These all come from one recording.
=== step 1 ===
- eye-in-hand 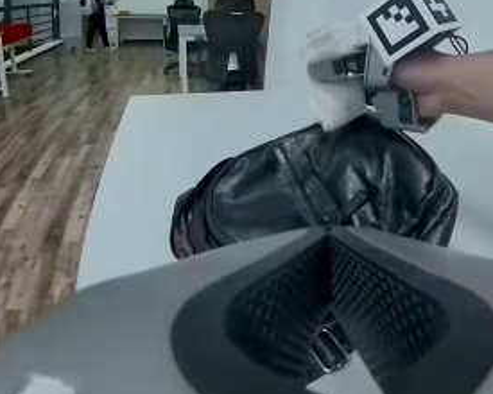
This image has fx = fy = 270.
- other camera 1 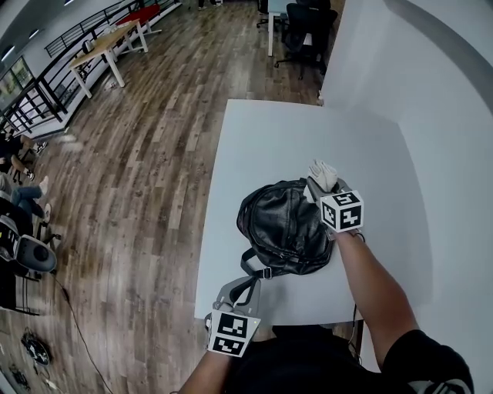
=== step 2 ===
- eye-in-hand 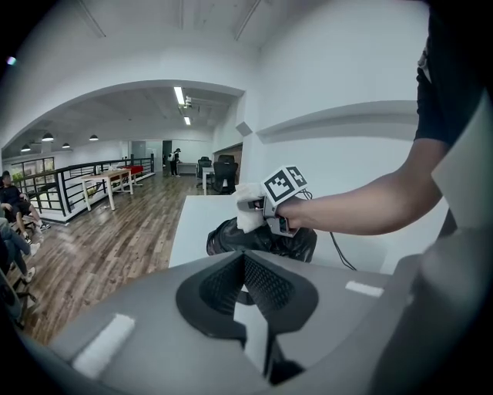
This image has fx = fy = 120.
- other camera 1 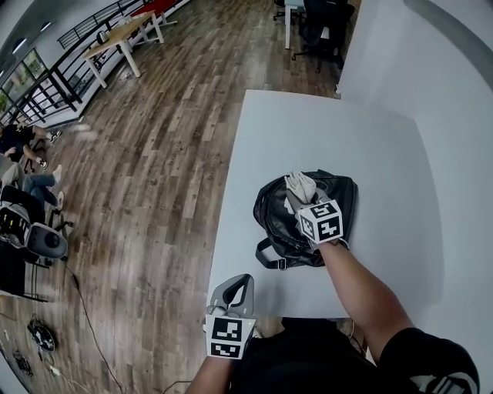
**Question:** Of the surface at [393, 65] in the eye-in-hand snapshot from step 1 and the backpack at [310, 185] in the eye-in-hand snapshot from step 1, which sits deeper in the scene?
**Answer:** the backpack at [310, 185] in the eye-in-hand snapshot from step 1

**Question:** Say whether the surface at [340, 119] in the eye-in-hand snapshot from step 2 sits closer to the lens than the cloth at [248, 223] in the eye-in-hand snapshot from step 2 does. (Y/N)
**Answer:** N

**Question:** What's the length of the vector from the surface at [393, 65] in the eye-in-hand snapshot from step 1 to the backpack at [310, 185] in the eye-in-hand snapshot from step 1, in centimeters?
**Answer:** 19.0 cm

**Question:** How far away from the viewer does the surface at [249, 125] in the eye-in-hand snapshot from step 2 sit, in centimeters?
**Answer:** 149.8 cm

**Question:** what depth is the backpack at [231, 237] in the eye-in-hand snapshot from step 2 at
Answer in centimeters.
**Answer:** 37.6 cm

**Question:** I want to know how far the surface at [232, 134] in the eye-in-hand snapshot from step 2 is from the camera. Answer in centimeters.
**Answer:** 278.5 cm

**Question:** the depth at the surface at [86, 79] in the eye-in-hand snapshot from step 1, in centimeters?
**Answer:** 331.7 cm

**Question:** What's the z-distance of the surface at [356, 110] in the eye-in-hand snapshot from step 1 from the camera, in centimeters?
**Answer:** 33.4 cm

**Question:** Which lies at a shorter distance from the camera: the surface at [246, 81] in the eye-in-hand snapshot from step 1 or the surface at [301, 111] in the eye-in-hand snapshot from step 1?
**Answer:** the surface at [301, 111] in the eye-in-hand snapshot from step 1

